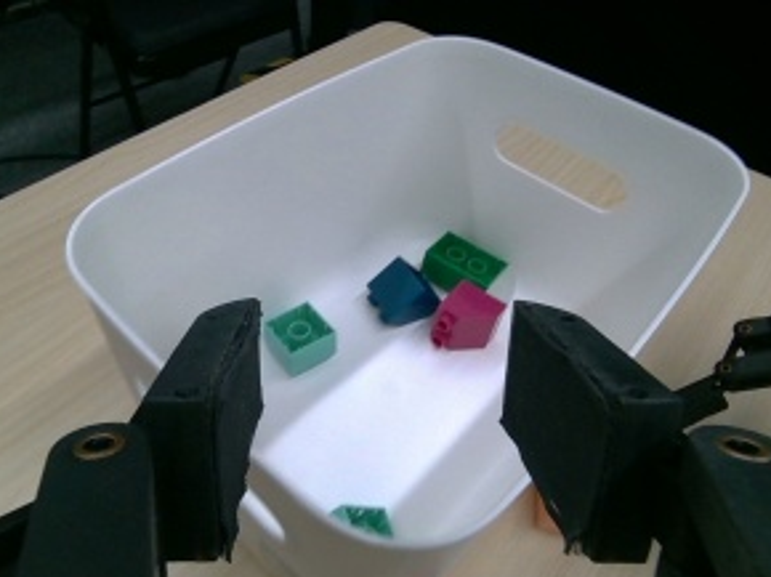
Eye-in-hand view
**Question:** how wide the dark blue block is (millimetres)? A rough figure will do.
**Answer:** Around 39 millimetres.

**Question:** What's the depth to the dark blue block (millimetres)? A rough figure will do.
**Answer:** Around 360 millimetres.

